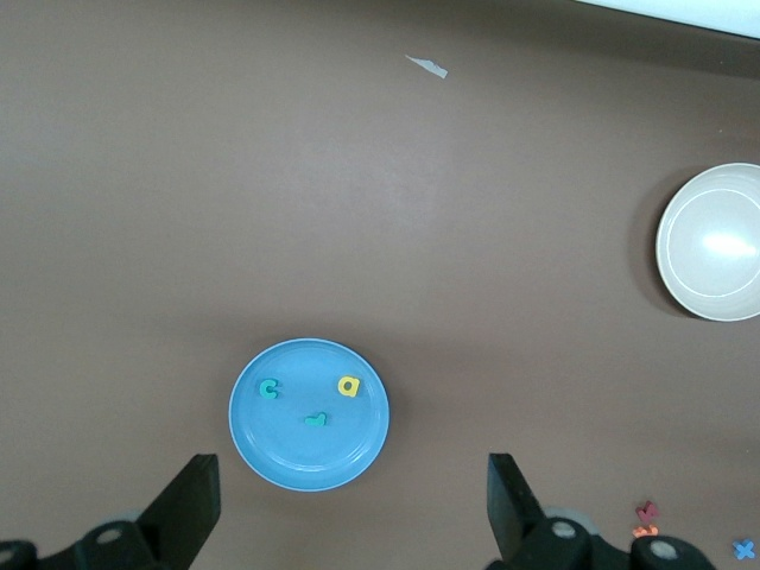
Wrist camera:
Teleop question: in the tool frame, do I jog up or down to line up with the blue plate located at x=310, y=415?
down
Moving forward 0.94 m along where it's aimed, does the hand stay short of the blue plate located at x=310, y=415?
no
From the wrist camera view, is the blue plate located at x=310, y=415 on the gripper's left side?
yes
